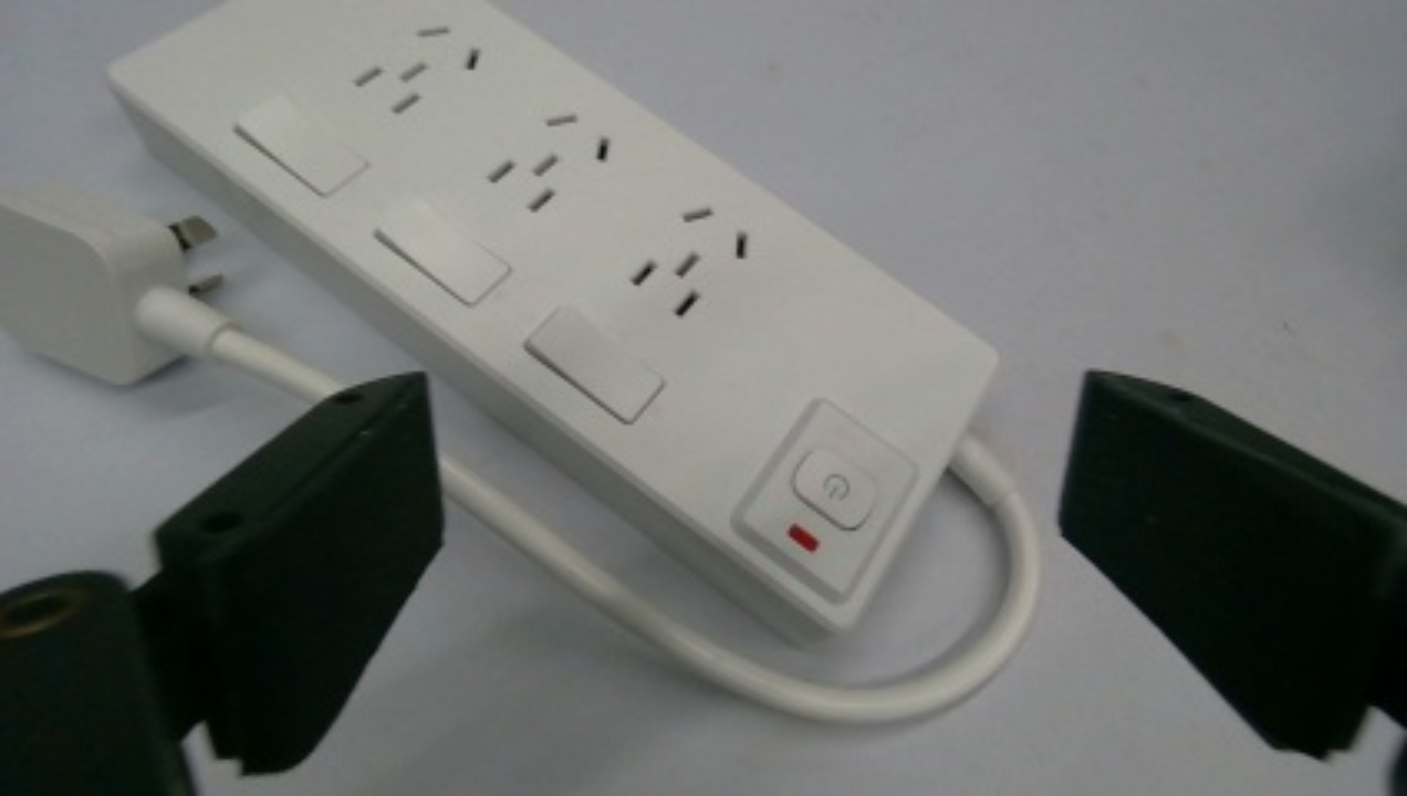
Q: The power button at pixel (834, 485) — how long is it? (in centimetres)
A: Roughly 1.8 cm.
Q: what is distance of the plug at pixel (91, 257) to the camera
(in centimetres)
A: I'd say 13.8 cm.
